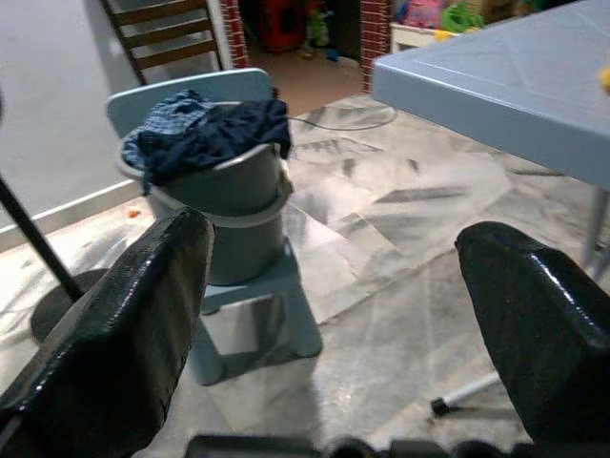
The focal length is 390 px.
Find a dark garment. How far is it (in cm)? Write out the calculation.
Location: (230, 133)
Edges: (144, 158), (287, 123)
Apparent size = sqrt((287 - 144)**2 + (158 - 123)**2) = 147 px
Real size ~ 26.3 cm
Depth = focal length * real size / apparent size = 390 * 26.3 / 147 = 69.8 cm
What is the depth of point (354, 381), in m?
0.936
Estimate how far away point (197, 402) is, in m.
0.937
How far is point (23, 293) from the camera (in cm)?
131.2
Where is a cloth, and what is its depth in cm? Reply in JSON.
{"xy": [181, 112], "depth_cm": 78.8}
